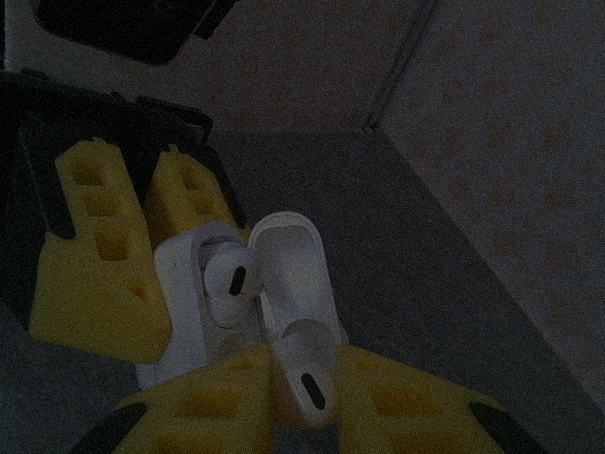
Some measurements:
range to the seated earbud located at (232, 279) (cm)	9.2
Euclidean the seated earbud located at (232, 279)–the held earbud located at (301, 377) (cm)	2.9
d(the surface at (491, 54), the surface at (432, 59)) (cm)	13.7
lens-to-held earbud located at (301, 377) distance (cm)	8.4
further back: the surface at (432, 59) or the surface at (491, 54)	surface at (432, 59)
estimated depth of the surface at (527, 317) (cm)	60.0
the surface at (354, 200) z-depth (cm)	66.9
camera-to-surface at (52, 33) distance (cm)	10.2
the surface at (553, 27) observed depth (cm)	55.4
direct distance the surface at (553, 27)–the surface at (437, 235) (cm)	36.5
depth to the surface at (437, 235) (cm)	67.2
